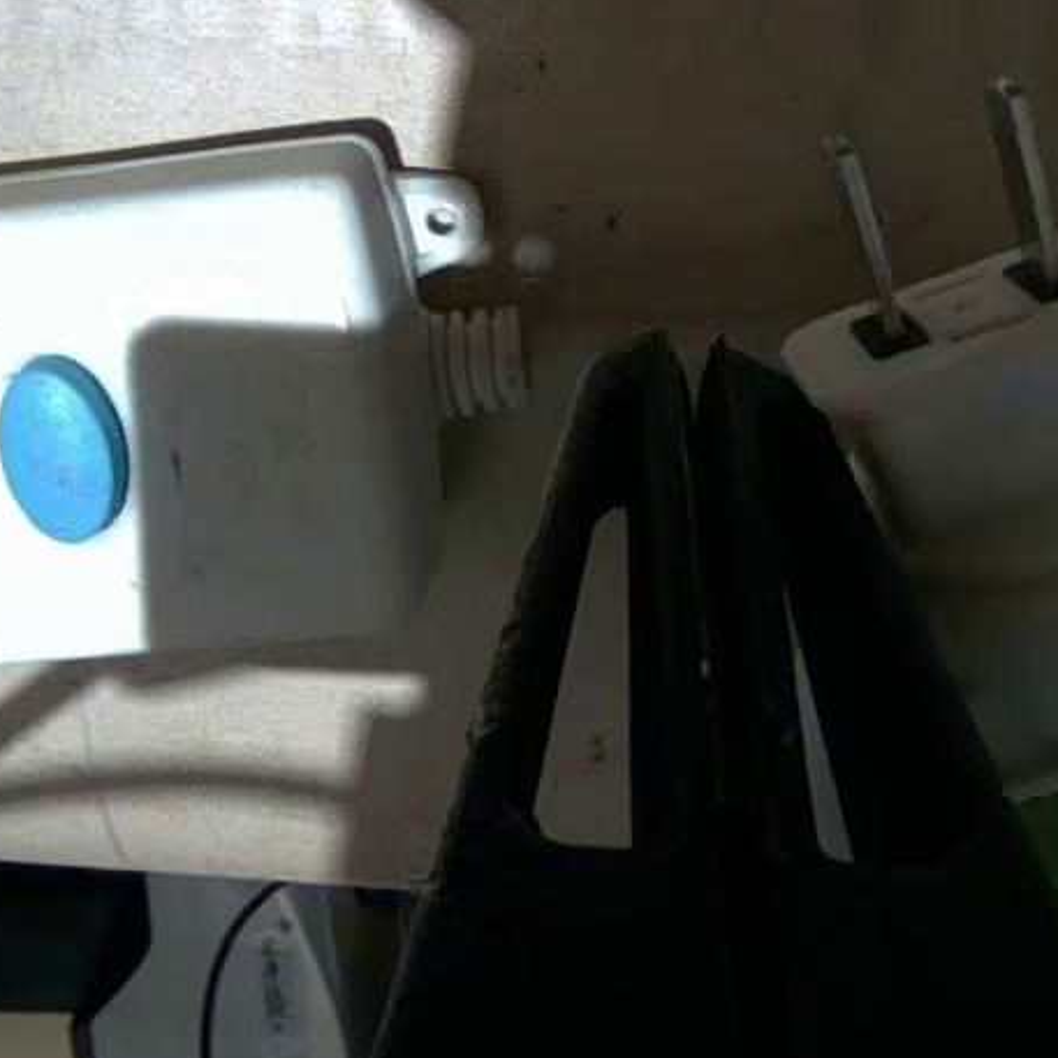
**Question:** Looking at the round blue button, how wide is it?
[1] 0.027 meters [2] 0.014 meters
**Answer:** 2

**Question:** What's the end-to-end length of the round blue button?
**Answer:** 0.021 meters

